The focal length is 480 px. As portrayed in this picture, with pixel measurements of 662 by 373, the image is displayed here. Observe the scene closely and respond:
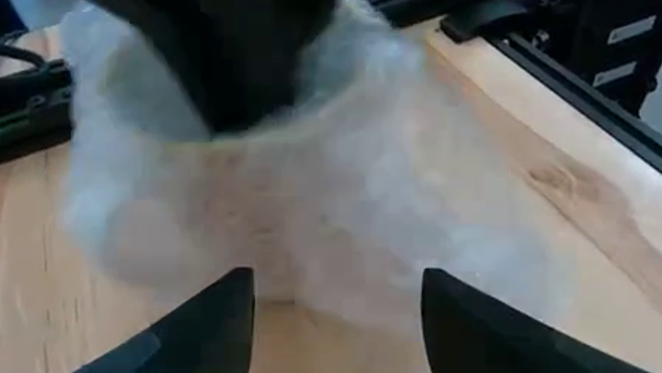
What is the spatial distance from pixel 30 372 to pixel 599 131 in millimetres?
300

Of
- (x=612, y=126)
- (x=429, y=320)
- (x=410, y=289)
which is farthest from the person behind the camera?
(x=612, y=126)

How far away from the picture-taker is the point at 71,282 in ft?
0.745

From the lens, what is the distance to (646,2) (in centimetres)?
41.0

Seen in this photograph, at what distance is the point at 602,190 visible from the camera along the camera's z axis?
9.20 inches

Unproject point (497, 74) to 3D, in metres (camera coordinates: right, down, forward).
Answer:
(0.101, -0.068, 0.303)

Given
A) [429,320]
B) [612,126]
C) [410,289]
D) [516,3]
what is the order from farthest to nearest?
1. [516,3]
2. [612,126]
3. [410,289]
4. [429,320]

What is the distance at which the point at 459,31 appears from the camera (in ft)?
1.076

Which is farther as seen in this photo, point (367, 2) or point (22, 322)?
point (367, 2)

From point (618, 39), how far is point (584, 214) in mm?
273

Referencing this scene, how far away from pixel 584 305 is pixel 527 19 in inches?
8.55

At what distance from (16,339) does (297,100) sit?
179 millimetres

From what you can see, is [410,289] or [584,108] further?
[584,108]

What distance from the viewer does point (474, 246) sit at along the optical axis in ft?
0.696

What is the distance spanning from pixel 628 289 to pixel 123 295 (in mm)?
223

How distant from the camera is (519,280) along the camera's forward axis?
20.3 cm

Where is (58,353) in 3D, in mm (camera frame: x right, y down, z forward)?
(-123, 75, 203)

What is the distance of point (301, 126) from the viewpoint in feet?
0.449

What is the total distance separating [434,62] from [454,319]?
0.259 meters

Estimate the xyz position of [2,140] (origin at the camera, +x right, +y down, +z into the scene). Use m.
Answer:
(-0.204, -0.029, 0.283)

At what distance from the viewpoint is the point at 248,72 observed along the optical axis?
0.426 feet

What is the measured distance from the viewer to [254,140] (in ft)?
0.450

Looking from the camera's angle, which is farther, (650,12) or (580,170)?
(650,12)
